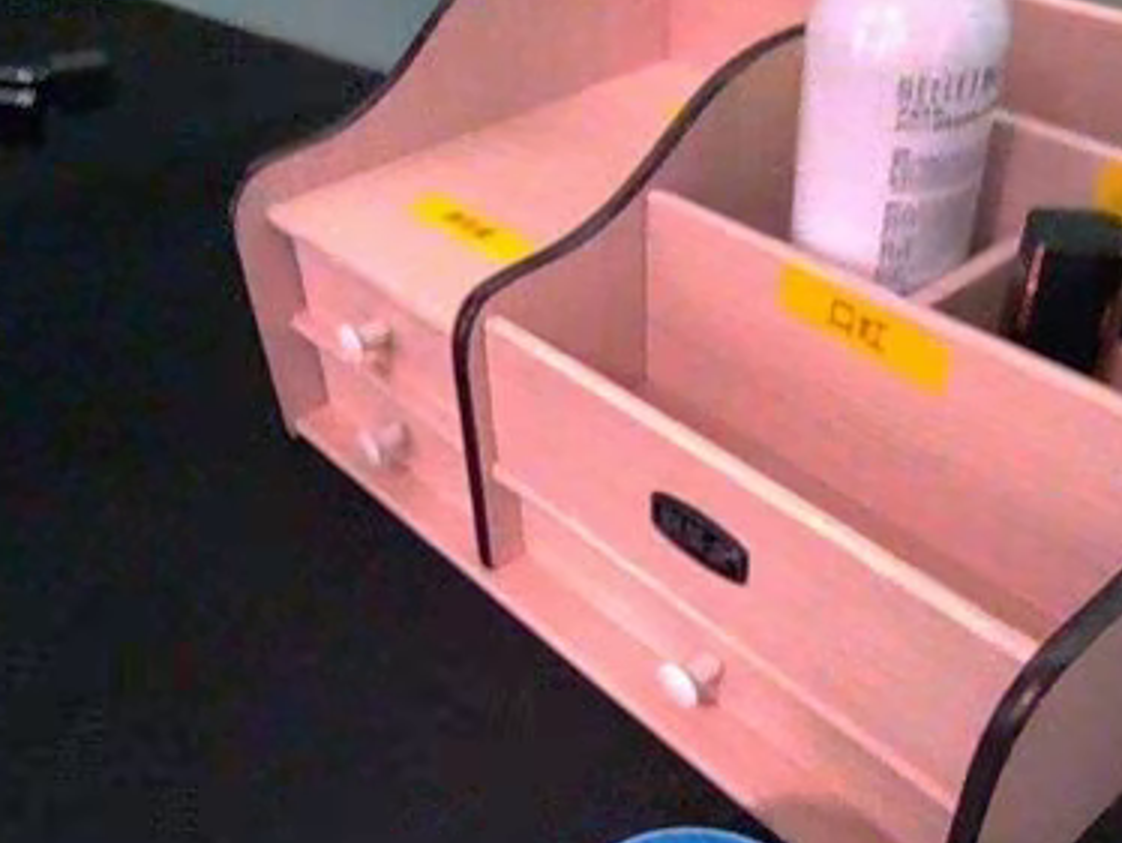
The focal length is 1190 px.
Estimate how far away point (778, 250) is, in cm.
28.6
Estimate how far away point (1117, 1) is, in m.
0.393
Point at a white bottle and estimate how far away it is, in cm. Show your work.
Location: (913, 13)
Edges: (809, 45), (1004, 63)
Size in the image = sqrt((1004 - 809)^2 + (63 - 45)^2) = 196 px
Actual size ≈ 4.2 cm
Depth = focal length * actual size / size in the image = 1190 * 4.2 / 196 = 25.5 cm
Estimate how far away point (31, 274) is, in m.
0.514
